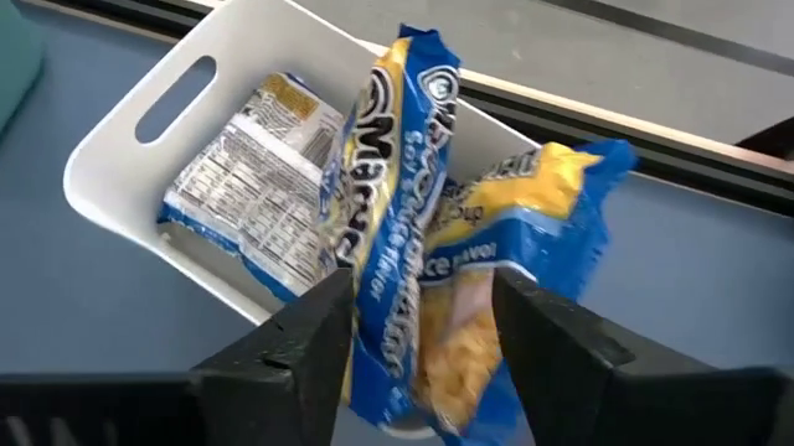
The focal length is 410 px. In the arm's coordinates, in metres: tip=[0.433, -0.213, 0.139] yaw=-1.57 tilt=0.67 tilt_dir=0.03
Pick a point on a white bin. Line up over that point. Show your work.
White bin: at (263, 36)
Where the gripper would land: (427, 302)
Offset right in the image ≈ -0.082 m
Offset up in the image ≈ 0.146 m
Image right, in the arm's axes = (cos(yaw), sin(yaw)) = (cos(-1.57), sin(-1.57)) = (0.001, -1.000)
Image up, in the arm's axes = (-sin(yaw), cos(yaw)) = (1.000, 0.001)
Move = offset right × image right + offset up × image up = -0.082 × (0.001, -1.000) + 0.146 × (1.000, 0.001) = (0.146, 0.082) m
Goal = tip + move = (0.433, -0.213) + (0.146, 0.082) = (0.579, -0.131) m
Distance to move = √(0.146² + 0.082²) = 0.167 m
Lined up before the move (within 0.02 m)? 0.167 ≥ 0.02, so no
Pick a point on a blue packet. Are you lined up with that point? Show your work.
Blue packet: at (519, 218)
Where the gripper would land: (427, 302)
Offset right in the image ≈ 0.029 m
Offset up in the image ≈ 0.025 m
Image right, in the arm's axes = (cos(yaw), sin(yaw)) = (cos(-1.57), sin(-1.57)) = (0.001, -1.000)
Image up, in the arm's axes = (-sin(yaw), cos(yaw)) = (1.000, 0.001)
Move = offset right × image right + offset up × image up = 0.029 × (0.001, -1.000) + 0.025 × (1.000, 0.001) = (0.025, -0.029) m
Goal = tip + move = (0.433, -0.213) + (0.025, -0.029) = (0.458, -0.242) m
Distance to move = √(0.025² + (-0.029)²) = 0.038 m
Lined up (within 0.02 m)? 0.038 ≥ 0.02, so no
